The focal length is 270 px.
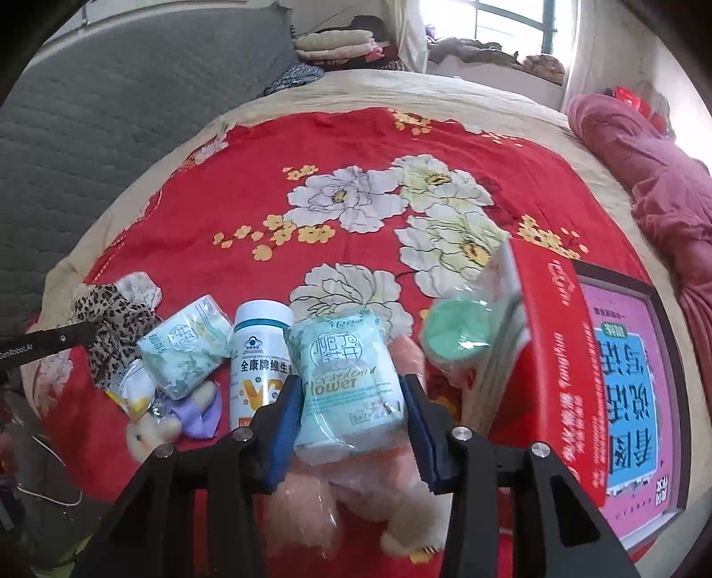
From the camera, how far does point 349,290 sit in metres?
0.240

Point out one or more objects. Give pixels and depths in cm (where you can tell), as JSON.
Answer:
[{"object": "mint green tissue pack", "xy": [346, 383], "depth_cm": 11.1}, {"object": "small plush bunny", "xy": [151, 433], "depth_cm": 14.8}, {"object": "pink quilt", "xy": [657, 178]}, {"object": "white vitamin bottle", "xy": [260, 351], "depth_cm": 17.2}, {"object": "clear bag", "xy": [306, 503]}, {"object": "red box", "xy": [551, 355], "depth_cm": 11.3}]

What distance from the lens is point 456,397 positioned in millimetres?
184

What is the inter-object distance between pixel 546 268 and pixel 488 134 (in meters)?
0.486

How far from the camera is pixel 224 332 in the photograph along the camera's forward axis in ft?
0.648

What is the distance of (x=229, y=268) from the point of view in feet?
0.870

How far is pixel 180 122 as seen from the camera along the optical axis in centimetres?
57.9

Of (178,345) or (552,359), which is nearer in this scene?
(552,359)

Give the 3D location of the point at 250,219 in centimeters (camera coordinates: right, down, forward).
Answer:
(-13.1, -11.6, 31.6)

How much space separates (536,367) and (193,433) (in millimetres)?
223

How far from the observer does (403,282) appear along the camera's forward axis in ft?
0.789

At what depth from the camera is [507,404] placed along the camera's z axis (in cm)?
11.8

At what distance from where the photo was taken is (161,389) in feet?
0.534

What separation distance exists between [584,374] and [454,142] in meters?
0.481

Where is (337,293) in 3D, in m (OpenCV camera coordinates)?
(-0.014, -0.015, 0.239)

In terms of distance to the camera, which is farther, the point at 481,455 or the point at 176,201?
the point at 176,201

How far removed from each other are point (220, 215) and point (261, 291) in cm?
16.6

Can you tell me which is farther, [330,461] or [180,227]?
[180,227]
